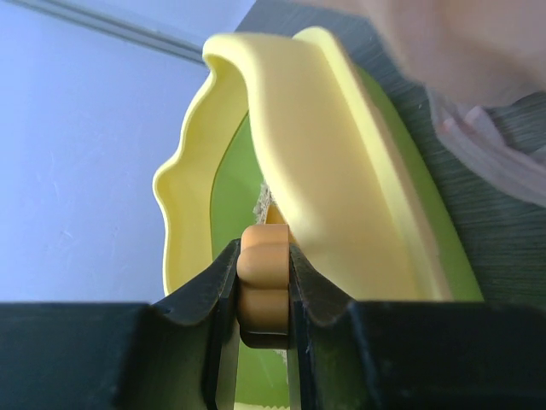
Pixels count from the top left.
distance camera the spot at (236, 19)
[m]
I'd estimate 0.679 meters.
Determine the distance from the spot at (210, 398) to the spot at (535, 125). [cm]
22.2 centimeters
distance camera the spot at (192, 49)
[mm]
It's about 778 millimeters away.
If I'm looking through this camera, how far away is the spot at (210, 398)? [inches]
Roughly 2.8 inches.
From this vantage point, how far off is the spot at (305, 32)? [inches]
That's 10.6 inches.
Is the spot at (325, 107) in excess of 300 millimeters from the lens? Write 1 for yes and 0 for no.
0
